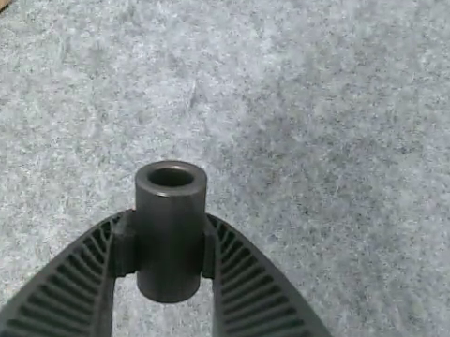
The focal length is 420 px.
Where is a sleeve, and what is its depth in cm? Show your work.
Pixel: (171, 253)
Edge pixels: (170, 160), (170, 302)
Span in the image = 302 − 160 = 142 px
True span ≈ 4.2 cm
Depth = focal length × true span ÷ span in the image = 420 × 4.2 ÷ 142 = 12.4 cm
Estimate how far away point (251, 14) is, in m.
0.243
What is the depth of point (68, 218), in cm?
22.5
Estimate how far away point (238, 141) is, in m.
0.223
